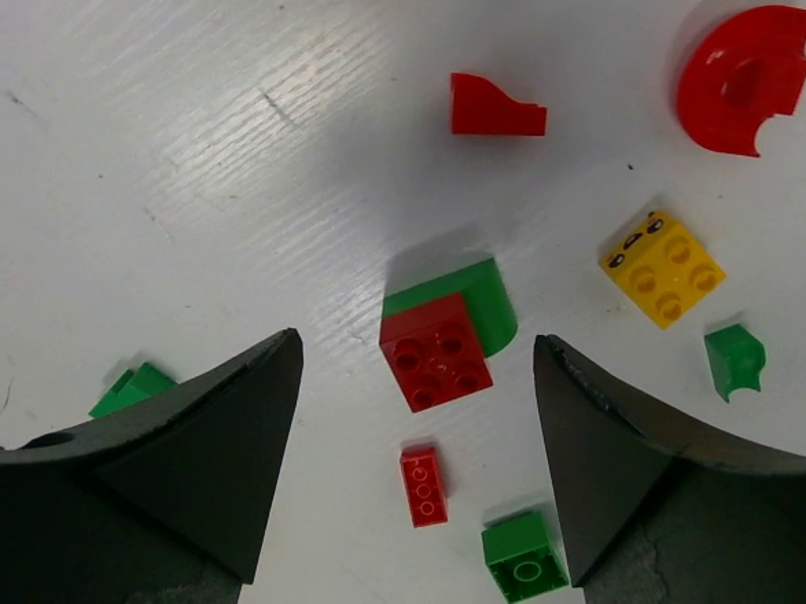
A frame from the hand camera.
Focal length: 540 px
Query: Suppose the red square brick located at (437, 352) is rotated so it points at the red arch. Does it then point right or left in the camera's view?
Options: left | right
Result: right
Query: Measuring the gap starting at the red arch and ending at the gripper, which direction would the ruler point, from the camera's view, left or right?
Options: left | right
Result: left
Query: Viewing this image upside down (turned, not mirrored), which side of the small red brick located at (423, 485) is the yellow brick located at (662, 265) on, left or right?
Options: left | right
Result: left
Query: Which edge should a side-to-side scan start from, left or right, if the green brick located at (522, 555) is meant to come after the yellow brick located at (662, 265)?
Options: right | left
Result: right
